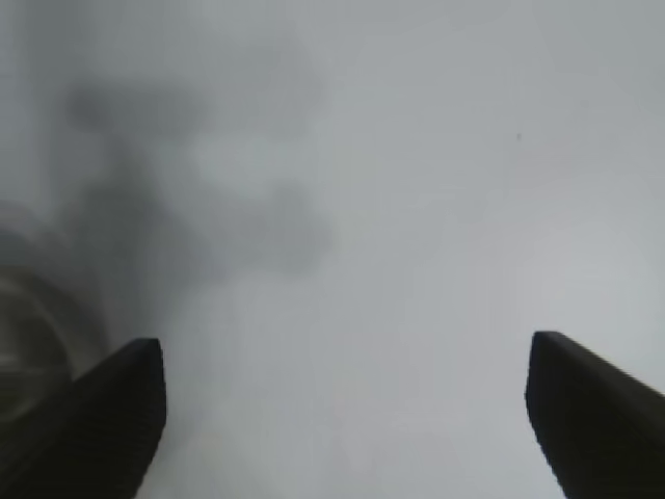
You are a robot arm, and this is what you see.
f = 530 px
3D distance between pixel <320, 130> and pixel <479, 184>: 12.2 cm.
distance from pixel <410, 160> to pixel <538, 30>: 12.5 cm.
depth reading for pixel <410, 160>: 38.6 cm.
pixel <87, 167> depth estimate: 41.5 cm.
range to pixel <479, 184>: 38.1 cm.
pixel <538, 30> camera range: 37.5 cm.
